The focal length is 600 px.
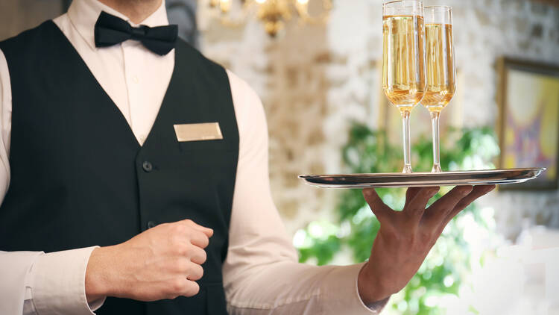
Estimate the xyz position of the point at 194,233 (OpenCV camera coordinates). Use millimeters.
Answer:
(-157, 140, 1106)

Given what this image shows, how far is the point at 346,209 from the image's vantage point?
4.27 meters

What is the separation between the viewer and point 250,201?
150 cm

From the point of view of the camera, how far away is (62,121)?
1.29 meters

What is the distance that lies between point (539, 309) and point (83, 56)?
1.66 m

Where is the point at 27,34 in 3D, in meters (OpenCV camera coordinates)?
(-0.58, -0.28, 1.38)

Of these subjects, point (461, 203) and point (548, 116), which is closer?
point (461, 203)

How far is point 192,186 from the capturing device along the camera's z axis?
4.54 ft

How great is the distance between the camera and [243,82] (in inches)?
64.9

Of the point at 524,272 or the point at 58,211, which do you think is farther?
the point at 524,272

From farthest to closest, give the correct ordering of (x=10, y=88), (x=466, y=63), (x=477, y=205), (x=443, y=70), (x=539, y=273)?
(x=466, y=63) → (x=477, y=205) → (x=539, y=273) → (x=10, y=88) → (x=443, y=70)

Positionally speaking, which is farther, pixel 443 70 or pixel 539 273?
pixel 539 273

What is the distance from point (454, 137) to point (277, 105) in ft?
5.00

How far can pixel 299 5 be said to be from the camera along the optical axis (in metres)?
3.59

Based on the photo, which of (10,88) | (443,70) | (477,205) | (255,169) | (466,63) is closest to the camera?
(443,70)

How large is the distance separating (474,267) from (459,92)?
2682 millimetres

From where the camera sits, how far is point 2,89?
1264mm

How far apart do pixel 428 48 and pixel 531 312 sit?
54.4 inches

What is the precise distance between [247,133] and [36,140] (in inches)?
20.4

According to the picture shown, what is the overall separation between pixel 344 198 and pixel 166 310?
10.0 feet

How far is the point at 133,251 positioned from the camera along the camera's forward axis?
1088mm

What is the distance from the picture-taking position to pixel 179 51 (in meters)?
1.58

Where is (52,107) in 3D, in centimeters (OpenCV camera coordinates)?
(-49, -11, 129)
